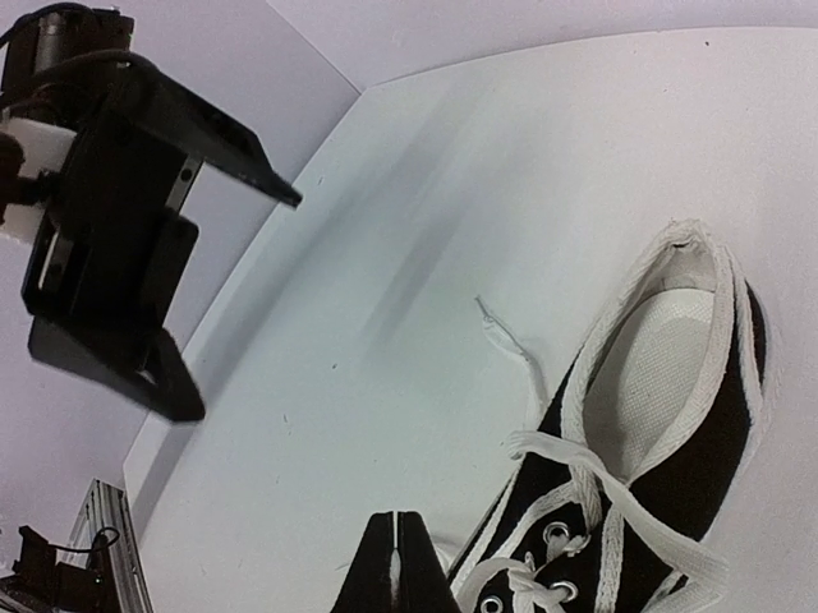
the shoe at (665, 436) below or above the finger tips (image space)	above
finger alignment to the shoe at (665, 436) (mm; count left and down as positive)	(-71, -13)
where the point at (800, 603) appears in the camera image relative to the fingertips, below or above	below
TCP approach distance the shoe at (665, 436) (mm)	12
